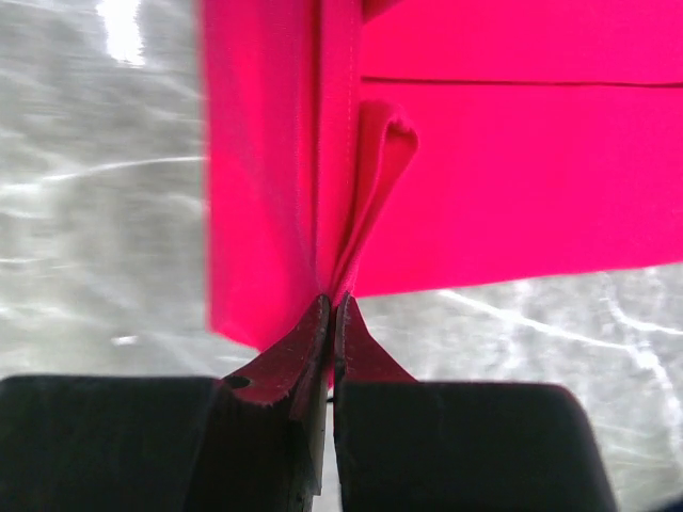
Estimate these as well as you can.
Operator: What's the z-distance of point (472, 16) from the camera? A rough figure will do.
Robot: 8 inches.
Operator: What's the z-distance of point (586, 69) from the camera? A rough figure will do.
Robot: 9 inches.
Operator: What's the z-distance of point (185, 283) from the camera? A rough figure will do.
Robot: 9 inches.
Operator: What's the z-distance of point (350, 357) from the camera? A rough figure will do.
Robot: 4 inches.
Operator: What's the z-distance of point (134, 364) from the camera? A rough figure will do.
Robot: 9 inches.
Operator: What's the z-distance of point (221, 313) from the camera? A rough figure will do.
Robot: 9 inches.
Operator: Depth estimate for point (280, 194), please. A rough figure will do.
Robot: 8 inches.
